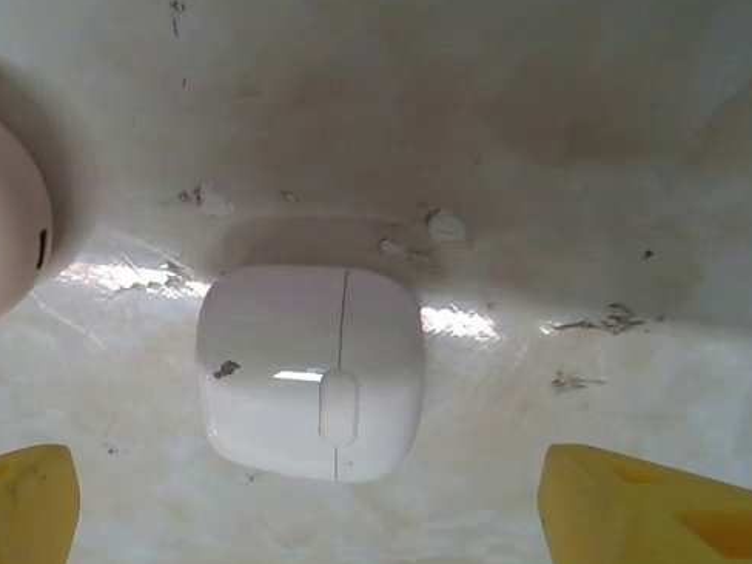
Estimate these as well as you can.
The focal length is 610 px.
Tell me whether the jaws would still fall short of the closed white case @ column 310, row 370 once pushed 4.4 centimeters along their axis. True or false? false
